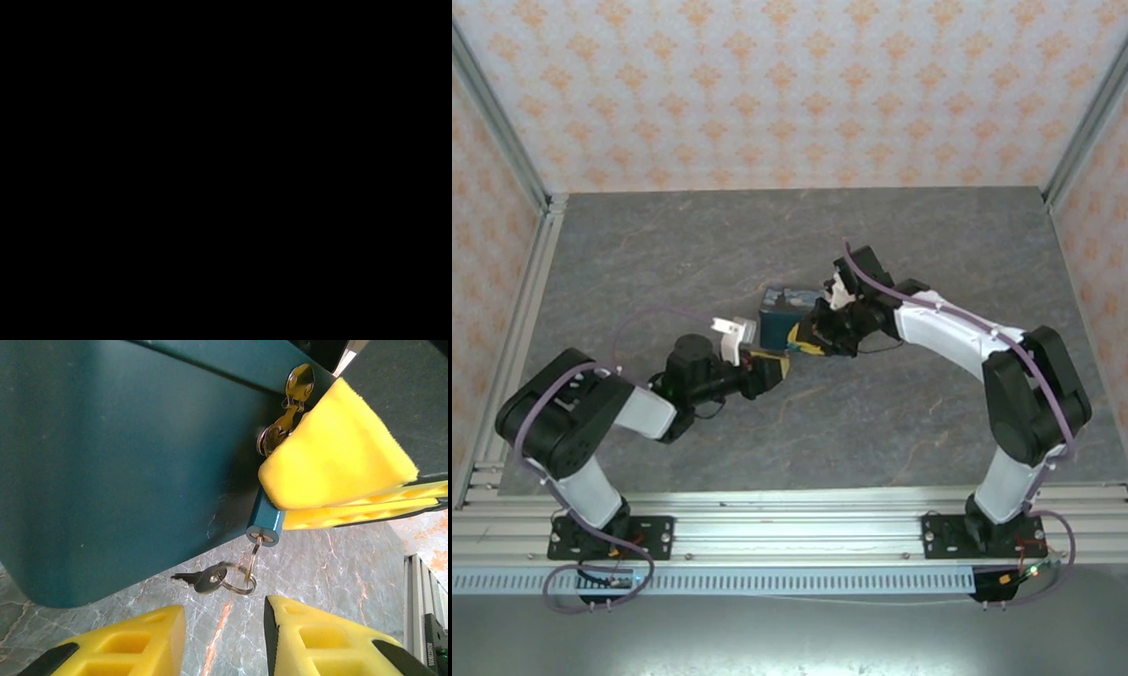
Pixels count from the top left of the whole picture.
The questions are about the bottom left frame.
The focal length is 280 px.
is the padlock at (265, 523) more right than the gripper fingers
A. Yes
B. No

A

